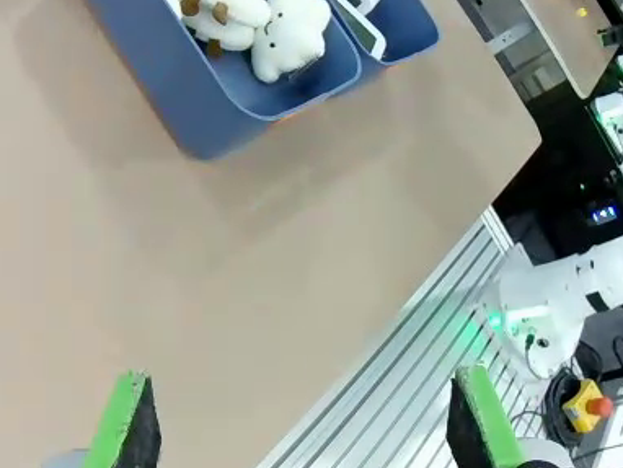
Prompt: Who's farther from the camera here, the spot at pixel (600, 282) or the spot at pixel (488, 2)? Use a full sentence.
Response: When the spot at pixel (600, 282) and the spot at pixel (488, 2) are compared by camera distance, the farther is the spot at pixel (488, 2).

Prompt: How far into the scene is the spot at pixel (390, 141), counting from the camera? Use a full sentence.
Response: The depth at the spot at pixel (390, 141) is 0.748 metres.

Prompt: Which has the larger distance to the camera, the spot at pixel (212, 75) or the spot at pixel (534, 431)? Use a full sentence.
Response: Out of the spot at pixel (212, 75) and the spot at pixel (534, 431), the one further from the camera is the spot at pixel (534, 431).

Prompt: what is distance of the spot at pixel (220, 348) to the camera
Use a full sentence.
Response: The distance between the lens and the spot at pixel (220, 348) is 0.488 metres.

